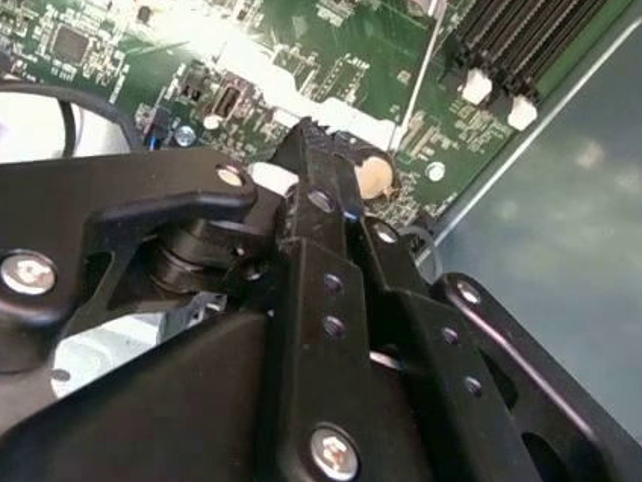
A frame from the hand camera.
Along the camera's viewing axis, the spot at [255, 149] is 23.5 cm out.
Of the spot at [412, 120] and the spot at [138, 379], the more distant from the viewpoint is the spot at [412, 120].
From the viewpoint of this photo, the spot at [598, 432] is 10.1 cm away.
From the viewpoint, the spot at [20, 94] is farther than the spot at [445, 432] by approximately 14.7 cm.
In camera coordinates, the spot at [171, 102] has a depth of 22.0 cm.
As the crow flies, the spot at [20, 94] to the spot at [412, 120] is 15.6 cm.
